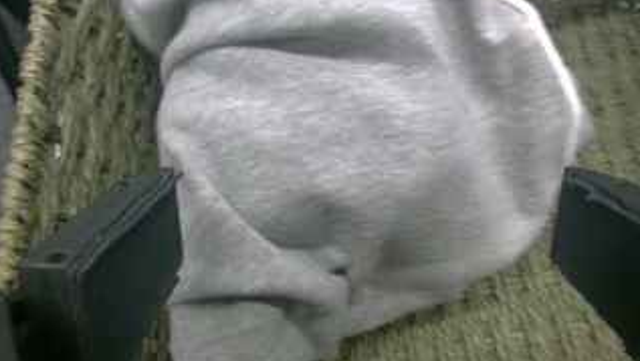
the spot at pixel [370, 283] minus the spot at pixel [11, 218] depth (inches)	1.4
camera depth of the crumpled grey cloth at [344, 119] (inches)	4.4
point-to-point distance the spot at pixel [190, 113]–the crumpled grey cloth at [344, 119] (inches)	1.6
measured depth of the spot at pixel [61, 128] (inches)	5.3
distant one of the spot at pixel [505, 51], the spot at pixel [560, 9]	spot at pixel [560, 9]
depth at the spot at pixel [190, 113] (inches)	4.6
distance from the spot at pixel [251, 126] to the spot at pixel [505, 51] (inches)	3.1
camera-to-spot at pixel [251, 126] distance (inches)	4.4
